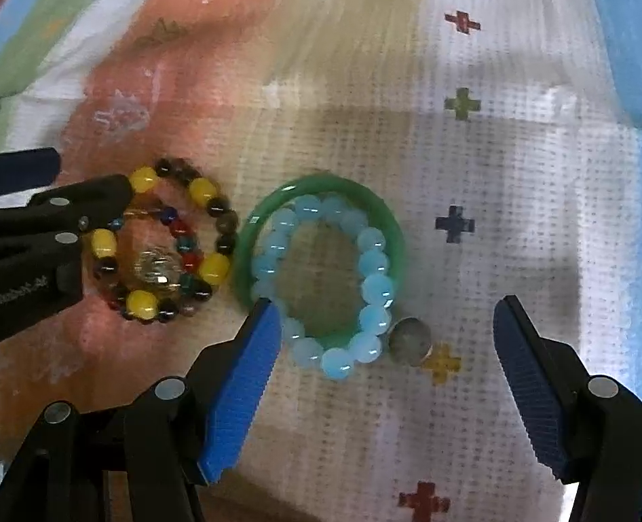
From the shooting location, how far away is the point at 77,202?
0.128m

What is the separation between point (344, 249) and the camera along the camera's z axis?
17.3 cm

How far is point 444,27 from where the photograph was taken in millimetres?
185

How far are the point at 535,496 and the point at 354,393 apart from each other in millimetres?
84

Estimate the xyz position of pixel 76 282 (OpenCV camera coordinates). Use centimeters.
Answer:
(-6.8, 0.8, 10.1)

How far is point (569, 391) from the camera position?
74 mm

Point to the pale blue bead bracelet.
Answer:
(327,278)

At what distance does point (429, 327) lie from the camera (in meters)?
0.156

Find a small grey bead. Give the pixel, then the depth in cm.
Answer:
(410, 339), 15.7 cm

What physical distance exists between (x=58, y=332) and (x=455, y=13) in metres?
0.270

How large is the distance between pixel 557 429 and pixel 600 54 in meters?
0.200

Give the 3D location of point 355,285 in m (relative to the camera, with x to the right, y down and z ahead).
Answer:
(0.014, 0.010, 0.168)

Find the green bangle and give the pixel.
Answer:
(327, 186)

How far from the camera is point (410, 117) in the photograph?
177 mm

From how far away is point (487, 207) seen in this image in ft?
0.528

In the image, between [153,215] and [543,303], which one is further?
[153,215]

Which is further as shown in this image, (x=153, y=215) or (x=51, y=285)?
(x=153, y=215)

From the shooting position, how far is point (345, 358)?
0.148 meters

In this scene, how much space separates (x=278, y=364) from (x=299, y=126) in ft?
0.354

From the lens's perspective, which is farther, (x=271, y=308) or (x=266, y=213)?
(x=266, y=213)
